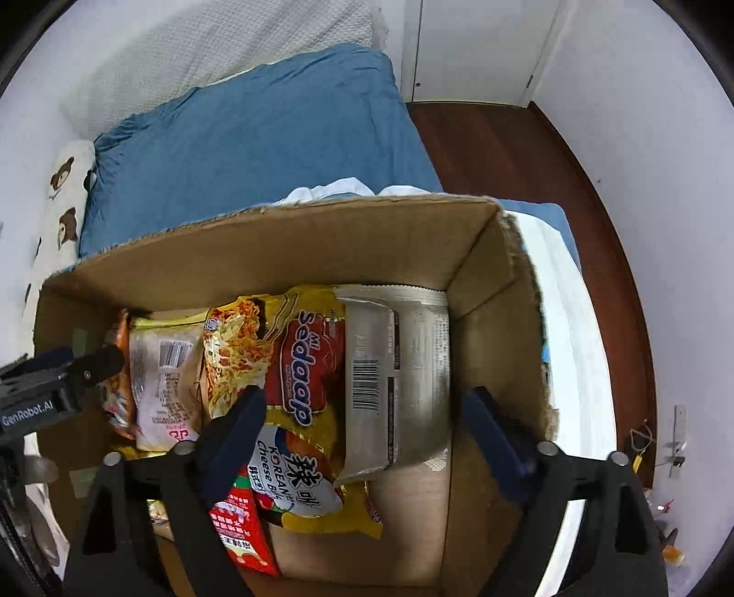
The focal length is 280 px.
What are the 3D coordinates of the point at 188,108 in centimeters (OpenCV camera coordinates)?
(-77.3, -89.0, 81.9)

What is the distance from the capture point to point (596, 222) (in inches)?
42.85

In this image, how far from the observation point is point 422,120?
48.04 inches

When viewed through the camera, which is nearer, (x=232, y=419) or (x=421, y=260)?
(x=232, y=419)

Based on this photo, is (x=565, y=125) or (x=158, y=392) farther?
(x=565, y=125)

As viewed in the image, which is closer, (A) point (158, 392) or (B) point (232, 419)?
(B) point (232, 419)

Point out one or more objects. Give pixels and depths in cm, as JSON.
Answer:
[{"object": "Sedaap noodle pack", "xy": [293, 367], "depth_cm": 15.4}, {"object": "silver pack", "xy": [404, 367], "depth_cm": 14.3}]

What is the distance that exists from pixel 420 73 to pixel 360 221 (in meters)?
1.498

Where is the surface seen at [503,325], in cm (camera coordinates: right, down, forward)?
(6.0, 0.6, 11.1)

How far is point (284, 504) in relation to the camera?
0.155 m

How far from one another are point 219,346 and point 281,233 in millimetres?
104

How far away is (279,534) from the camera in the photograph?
6.54 inches

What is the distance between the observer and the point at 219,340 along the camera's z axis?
0.174 m

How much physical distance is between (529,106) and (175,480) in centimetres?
211.6

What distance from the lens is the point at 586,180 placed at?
1.094 meters

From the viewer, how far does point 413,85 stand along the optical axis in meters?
1.112

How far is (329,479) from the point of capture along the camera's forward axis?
0.142 m

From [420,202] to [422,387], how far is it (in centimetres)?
9.5
